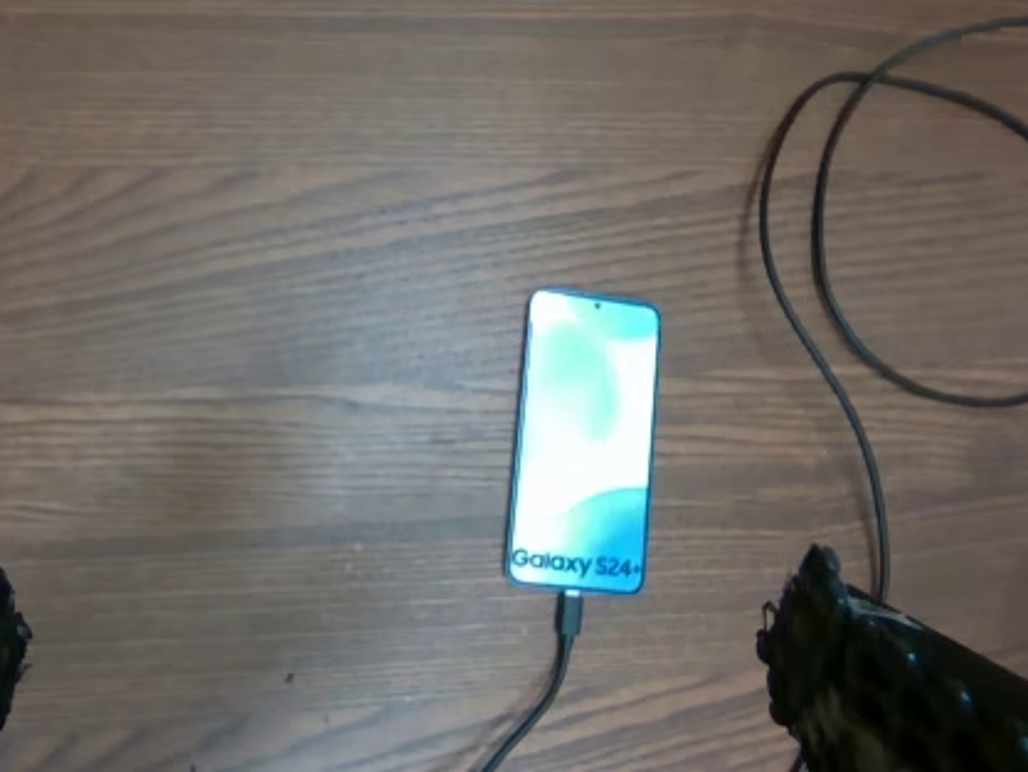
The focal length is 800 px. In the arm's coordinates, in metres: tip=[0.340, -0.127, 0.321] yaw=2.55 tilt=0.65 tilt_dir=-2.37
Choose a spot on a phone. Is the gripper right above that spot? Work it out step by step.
Phone: pixel (592, 336)
Spot straight below the gripper: (308, 503)
Error right in the image ~ 0.152 m
Error up in the image ~ 0.091 m
Image right, in the arm's axes = (cos(yaw), sin(yaw)) = (cos(2.55), sin(2.55)) = (-0.830, 0.558)
Image up, in the arm's axes = (-sin(yaw), cos(yaw)) = (-0.558, -0.830)
Move = error right * image right + error up * image up = 0.152 * (-0.830, 0.558) + 0.091 * (-0.558, -0.830) = (-0.177, 0.009) m
New position = tip + move = (0.340, -0.127) + (-0.177, 0.009) = (0.163, -0.118) m
Length of the move = sqrt((-0.177)**2 + 0.009**2) = 0.177 m
Lined up (within 0.02 m)? 0.177 >= 0.02, so no
